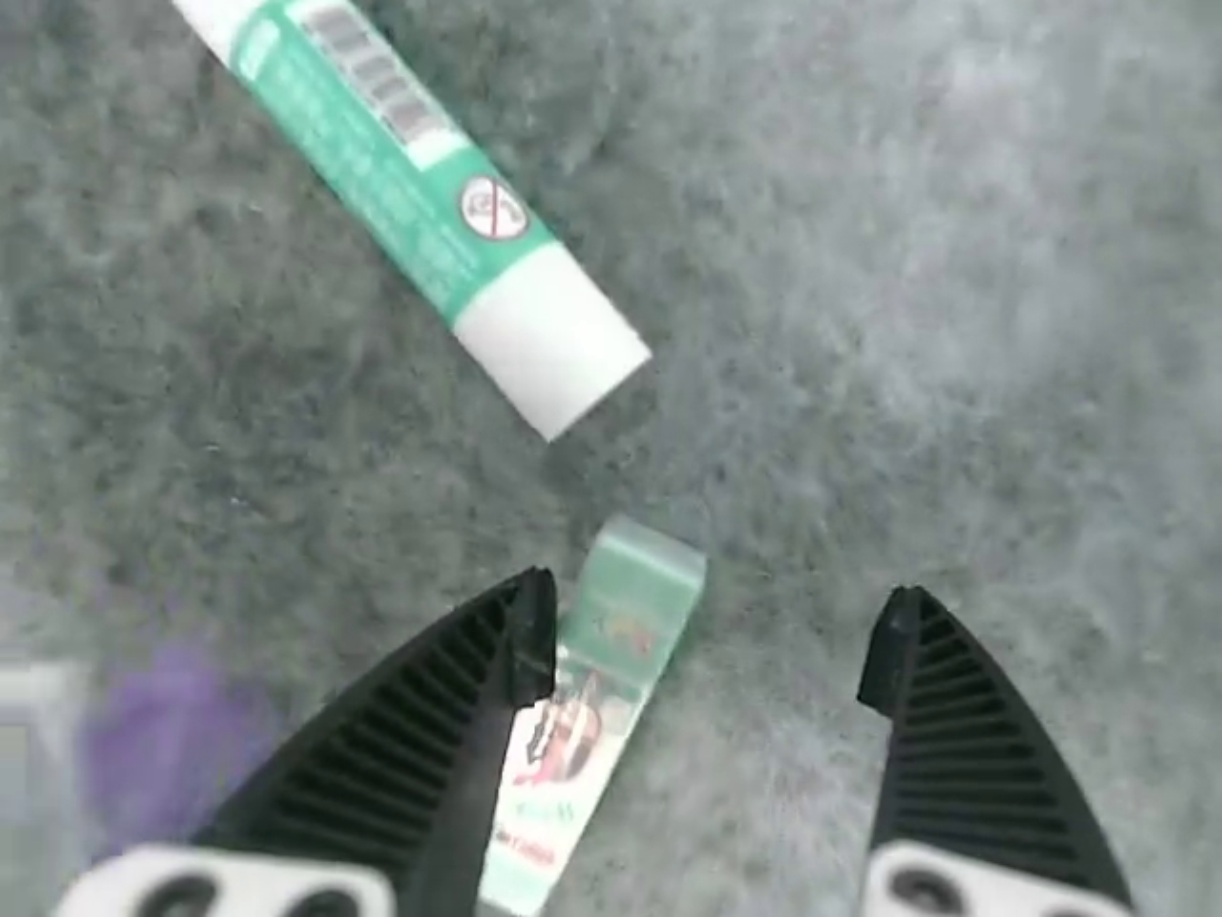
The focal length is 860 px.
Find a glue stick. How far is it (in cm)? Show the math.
Location: (516, 297)
Edges: (364, 220), (466, 133)
Size in pixels = sqrt((466 - 364)**2 + (220 - 133)**2) = 134 px
Actual size ~ 1.9 cm
Depth = focal length * actual size / size in pixels = 860 * 1.9 / 134 = 12.2 cm
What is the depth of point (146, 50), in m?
0.14
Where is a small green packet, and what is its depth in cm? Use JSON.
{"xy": [642, 581], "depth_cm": 12.5}
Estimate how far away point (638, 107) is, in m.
0.14
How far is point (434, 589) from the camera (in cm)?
14.4
